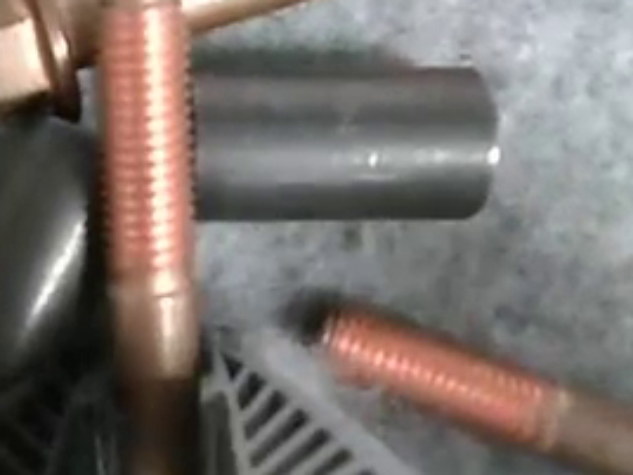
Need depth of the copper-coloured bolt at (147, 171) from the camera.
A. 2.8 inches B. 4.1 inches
B
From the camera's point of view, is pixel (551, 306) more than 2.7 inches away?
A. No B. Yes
B
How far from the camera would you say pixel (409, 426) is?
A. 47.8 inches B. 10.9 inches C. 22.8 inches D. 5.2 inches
D
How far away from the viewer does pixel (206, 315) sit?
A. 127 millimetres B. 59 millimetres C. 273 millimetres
A
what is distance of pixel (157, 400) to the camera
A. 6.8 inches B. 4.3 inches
B
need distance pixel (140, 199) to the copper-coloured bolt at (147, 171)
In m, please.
0.003 metres
